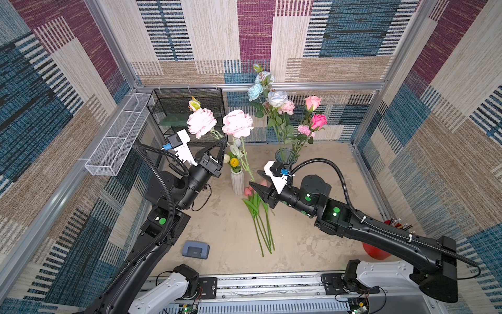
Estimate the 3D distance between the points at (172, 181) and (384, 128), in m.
1.038
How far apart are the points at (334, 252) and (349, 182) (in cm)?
39.0
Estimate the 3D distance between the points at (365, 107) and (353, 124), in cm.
12.0
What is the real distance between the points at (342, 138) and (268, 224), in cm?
75.4
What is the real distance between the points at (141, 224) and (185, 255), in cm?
32.7
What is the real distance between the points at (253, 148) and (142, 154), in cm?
90.4
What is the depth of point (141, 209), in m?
0.999
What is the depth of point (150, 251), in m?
0.421
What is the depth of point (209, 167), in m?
0.472
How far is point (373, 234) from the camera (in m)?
0.458
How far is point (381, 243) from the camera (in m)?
0.453
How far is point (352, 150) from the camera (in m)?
1.228
